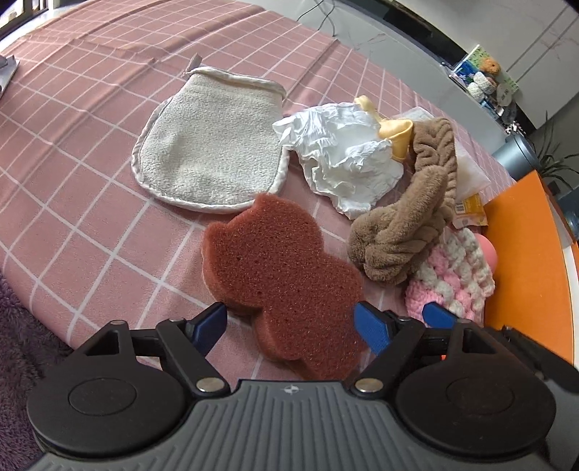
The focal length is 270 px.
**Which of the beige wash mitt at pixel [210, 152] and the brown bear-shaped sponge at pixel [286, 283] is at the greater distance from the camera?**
The beige wash mitt.

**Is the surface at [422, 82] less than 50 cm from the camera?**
No.

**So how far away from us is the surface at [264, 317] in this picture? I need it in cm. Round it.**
15 cm.

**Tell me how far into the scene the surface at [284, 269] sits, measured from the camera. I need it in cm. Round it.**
16 cm.

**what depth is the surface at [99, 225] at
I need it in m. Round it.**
0.15 m.

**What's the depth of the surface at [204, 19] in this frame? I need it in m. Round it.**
0.30 m.

